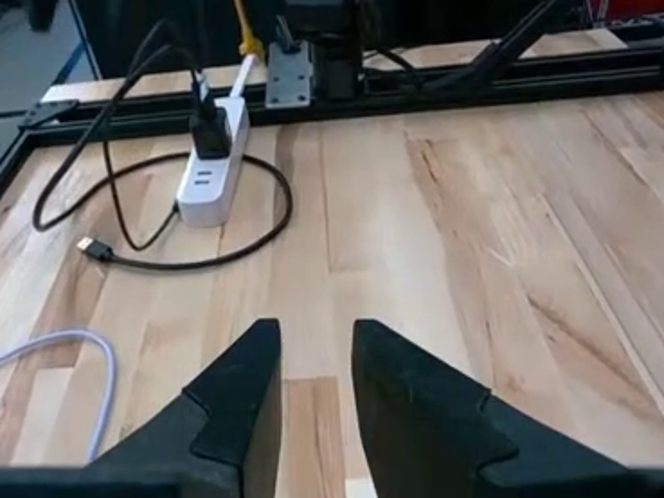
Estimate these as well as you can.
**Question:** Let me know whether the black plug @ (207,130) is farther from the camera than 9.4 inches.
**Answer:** Yes

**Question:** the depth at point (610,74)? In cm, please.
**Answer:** I'd estimate 66.3 centimetres.

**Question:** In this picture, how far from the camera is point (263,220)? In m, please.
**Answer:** Its depth is about 0.520 metres.

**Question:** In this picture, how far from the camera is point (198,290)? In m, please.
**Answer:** 0.455 metres or so.

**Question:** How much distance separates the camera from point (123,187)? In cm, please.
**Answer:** Point (123,187) sits about 57.5 centimetres away.

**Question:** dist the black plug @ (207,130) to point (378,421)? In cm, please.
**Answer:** Somewhere around 48.0 centimetres.

